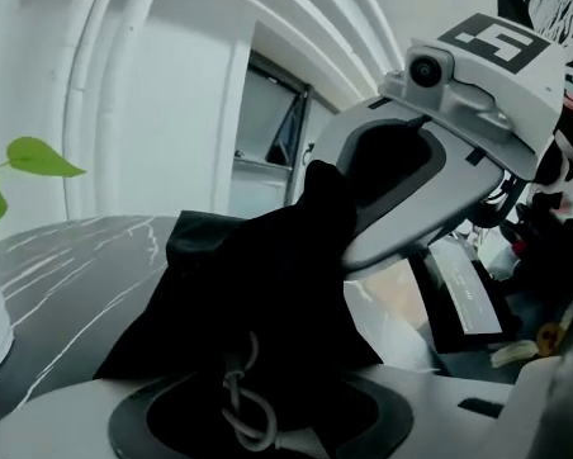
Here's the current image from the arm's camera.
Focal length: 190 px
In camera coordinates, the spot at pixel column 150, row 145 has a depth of 68.8 cm.
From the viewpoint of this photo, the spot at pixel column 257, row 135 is 170.4 cm away.
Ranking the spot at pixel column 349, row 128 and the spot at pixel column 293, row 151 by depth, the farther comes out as the spot at pixel column 293, row 151.
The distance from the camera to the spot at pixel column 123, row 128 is 50.3 cm.
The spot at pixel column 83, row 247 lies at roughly 22.0 cm from the camera.
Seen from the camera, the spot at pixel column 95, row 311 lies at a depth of 12.5 cm.
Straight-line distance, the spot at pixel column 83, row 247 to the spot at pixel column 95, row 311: 18.8 cm.
